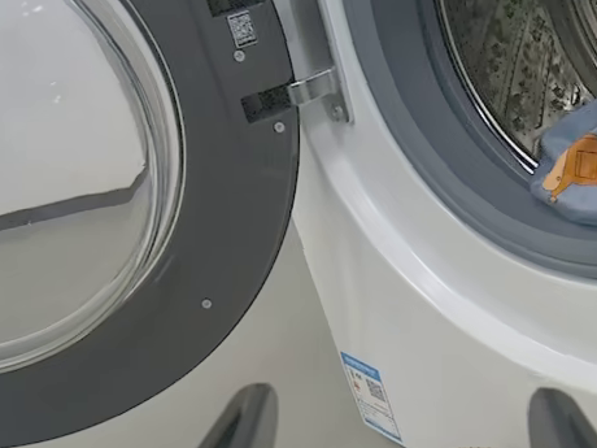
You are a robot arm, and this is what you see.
- The spot at (575,316) or the spot at (253,205), which one's closer?
- The spot at (575,316).
- Need depth of the spot at (38,98) from the camera. In cm, please.
- 40.5 centimeters.
- How far off is the spot at (575,316) from the spot at (38,98), in cm?
- 35.6 centimeters.
- depth check: the spot at (127,349) vs the spot at (100,26), which is farther
- The spot at (127,349).
- Say the depth of the spot at (378,179). In cm, please.
- 49.5 centimeters.
- i need the depth for the spot at (257,1)
In cm, please.
- 45.0 centimeters.
